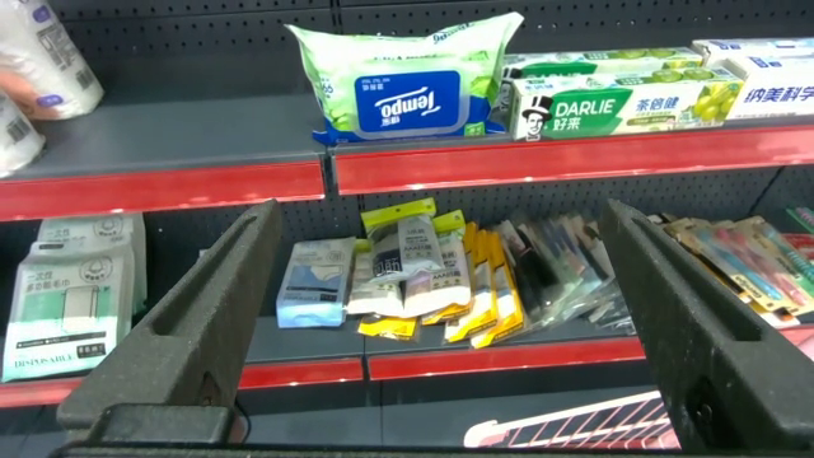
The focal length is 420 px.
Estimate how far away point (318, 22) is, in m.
0.615
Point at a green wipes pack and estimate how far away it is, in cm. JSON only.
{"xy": [402, 88], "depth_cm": 36.8}
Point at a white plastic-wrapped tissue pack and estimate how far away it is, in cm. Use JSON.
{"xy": [48, 82], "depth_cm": 46.7}
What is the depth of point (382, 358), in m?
0.726
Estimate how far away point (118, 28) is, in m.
0.600
